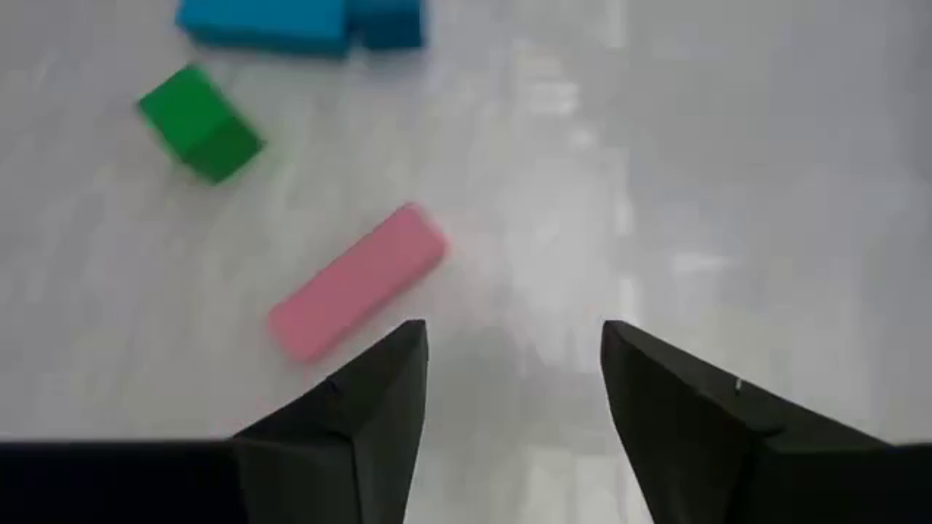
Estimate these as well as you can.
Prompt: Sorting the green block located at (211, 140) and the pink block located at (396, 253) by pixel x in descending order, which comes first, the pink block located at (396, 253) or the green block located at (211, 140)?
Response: the pink block

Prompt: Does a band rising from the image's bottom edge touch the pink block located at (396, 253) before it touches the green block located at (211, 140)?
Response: yes

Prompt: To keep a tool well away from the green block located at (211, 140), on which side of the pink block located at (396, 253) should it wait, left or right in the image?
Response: right

